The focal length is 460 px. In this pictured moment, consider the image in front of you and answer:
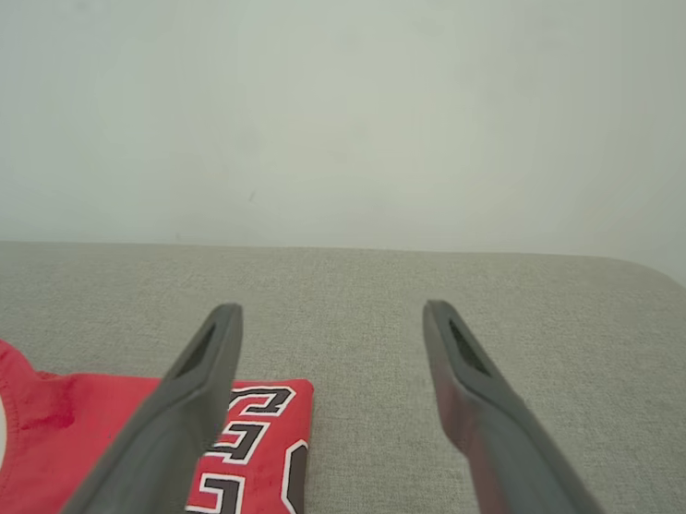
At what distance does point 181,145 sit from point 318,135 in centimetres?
19.2

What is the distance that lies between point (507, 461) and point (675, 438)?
0.928ft

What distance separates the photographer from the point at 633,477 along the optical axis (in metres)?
0.242

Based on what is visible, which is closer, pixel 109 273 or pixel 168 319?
pixel 168 319

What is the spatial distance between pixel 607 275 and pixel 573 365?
0.631ft

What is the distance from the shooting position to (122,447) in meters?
0.068

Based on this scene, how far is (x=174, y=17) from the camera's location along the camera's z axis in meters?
0.581

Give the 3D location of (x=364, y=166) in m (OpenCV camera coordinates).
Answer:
(0.030, -0.125, 0.643)

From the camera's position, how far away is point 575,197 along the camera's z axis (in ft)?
2.100

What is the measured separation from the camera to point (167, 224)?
701mm

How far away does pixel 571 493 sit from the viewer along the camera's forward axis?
0.060 meters

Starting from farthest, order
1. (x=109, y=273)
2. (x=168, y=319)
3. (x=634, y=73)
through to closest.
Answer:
(x=634, y=73) > (x=109, y=273) > (x=168, y=319)

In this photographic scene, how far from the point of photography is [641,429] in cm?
27.3

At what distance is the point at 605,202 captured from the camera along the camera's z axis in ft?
2.097

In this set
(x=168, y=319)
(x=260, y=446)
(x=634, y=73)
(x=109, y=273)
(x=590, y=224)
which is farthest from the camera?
(x=590, y=224)

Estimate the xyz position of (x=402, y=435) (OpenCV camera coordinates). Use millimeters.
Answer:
(36, 107, 264)

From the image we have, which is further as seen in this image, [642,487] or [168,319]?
[168,319]

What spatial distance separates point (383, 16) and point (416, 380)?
0.453m

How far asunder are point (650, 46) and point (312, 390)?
0.586 metres

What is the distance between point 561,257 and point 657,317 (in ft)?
0.431

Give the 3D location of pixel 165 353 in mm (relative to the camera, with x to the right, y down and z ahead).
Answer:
(-130, 71, 330)

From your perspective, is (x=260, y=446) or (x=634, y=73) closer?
(x=260, y=446)

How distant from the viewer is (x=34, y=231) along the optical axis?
72.0cm
